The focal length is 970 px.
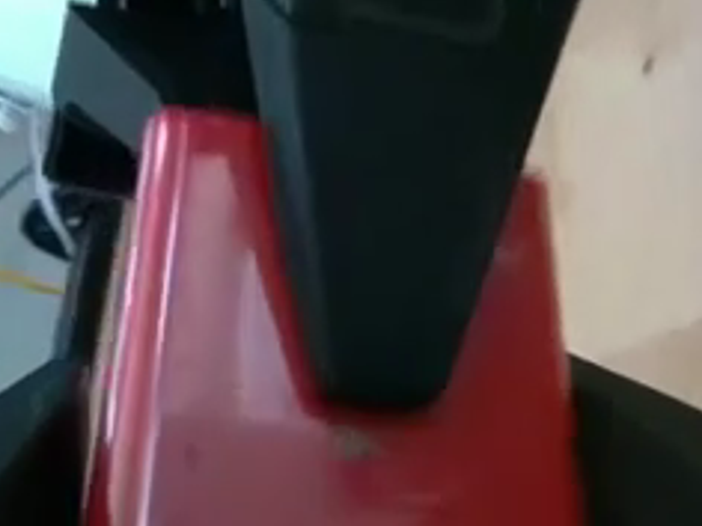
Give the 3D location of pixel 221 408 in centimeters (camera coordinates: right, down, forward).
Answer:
(-1.2, 1.3, 8.7)

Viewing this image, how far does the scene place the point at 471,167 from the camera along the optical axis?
0.091 metres

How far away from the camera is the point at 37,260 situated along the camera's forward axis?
3.023m

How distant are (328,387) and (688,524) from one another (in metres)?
0.031

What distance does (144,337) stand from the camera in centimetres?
8.9

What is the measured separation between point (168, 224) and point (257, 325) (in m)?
0.014

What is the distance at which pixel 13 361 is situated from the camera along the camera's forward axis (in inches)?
110.53

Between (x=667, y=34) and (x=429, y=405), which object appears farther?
(x=667, y=34)

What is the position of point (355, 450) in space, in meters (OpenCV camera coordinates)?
(0.000, 0.017, 0.088)

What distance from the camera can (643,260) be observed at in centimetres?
28.5

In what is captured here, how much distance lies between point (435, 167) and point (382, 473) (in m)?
0.028

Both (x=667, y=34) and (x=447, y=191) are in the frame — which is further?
(x=667, y=34)

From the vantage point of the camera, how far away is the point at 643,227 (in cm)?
28.9

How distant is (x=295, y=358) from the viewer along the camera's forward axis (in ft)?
0.294

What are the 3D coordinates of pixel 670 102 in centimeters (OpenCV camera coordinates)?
(9.3, -4.8, 30.0)

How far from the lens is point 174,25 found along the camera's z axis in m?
0.148

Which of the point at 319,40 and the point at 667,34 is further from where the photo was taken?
the point at 667,34

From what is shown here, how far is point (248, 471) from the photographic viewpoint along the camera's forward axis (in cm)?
8.6

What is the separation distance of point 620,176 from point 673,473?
230mm

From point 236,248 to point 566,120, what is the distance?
9.99 inches

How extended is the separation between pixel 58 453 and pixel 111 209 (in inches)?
19.35
